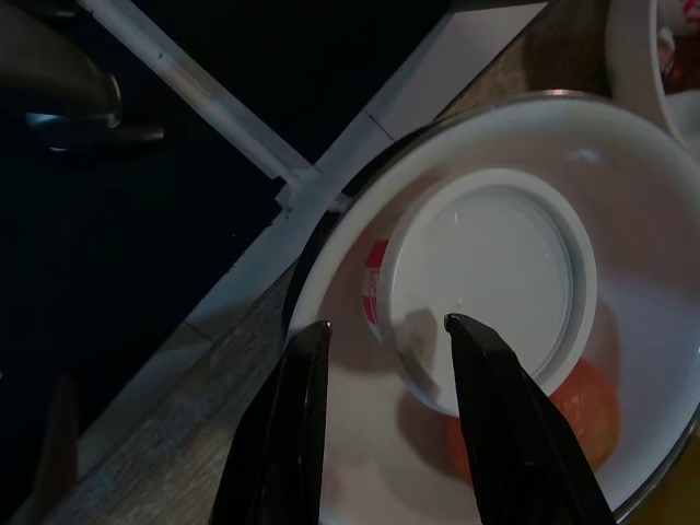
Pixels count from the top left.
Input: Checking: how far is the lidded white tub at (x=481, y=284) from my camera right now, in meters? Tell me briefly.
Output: About 0.127 m.
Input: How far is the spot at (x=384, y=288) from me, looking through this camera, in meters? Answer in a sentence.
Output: I'd say 0.116 m.
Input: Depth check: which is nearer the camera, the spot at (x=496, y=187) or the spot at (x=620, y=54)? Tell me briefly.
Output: the spot at (x=496, y=187)
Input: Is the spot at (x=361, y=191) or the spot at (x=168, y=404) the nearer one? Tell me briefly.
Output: Should be the spot at (x=361, y=191).
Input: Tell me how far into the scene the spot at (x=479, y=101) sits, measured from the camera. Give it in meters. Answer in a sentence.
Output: Its depth is about 0.179 m.
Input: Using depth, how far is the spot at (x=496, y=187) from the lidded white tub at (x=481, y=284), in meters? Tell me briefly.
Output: Estimated: 0.028 m.
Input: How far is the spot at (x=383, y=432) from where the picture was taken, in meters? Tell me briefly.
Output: Somewhere near 0.155 m.
